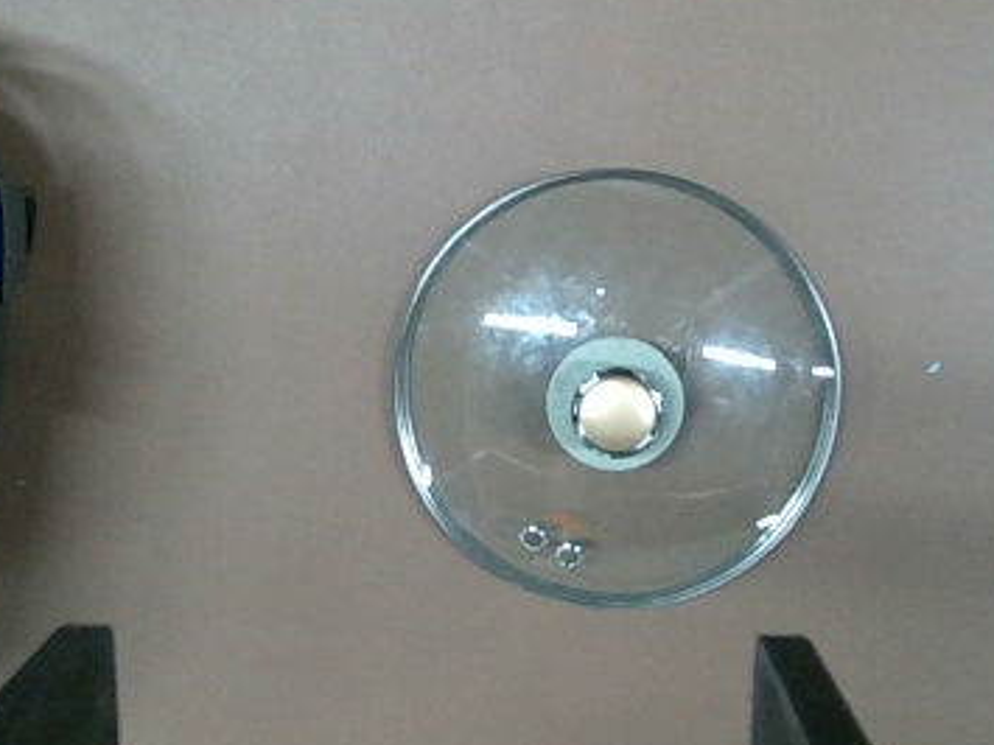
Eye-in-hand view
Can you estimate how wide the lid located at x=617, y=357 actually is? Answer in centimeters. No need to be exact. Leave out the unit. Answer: 24
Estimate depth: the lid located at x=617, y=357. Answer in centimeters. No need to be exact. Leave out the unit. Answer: 55
